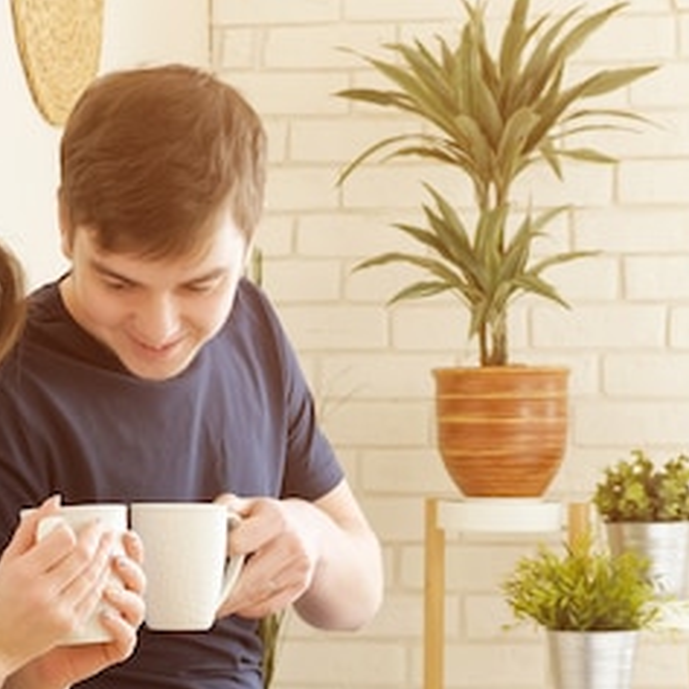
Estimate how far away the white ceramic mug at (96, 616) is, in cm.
160.9
